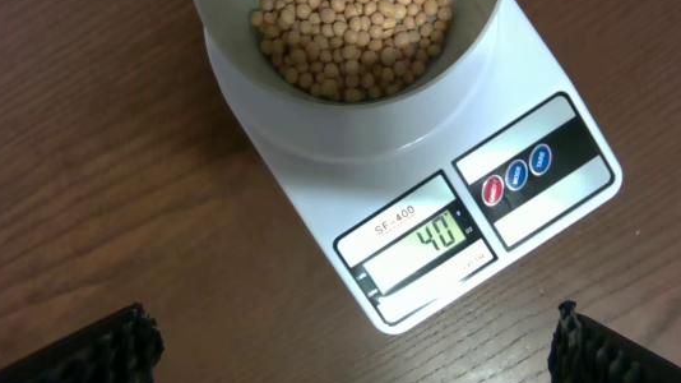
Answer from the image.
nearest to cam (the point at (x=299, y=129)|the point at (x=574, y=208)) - the point at (x=299, y=129)
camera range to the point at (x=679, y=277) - 216 millimeters
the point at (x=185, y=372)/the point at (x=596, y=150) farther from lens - the point at (x=185, y=372)
